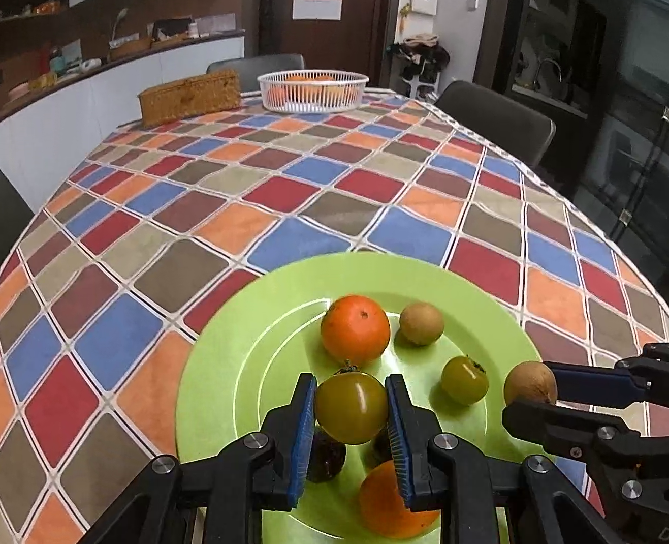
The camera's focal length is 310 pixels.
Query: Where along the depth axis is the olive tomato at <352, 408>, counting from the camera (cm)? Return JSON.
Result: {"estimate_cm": 9.7}
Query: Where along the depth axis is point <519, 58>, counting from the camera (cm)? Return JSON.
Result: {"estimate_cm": 130.6}
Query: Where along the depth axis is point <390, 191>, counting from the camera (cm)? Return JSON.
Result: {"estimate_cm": 35.0}
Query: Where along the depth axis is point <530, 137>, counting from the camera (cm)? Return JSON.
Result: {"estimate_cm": 48.0}
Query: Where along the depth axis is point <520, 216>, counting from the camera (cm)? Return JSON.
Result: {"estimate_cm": 34.2}
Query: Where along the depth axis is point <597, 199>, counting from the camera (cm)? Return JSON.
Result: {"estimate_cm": 96.9}
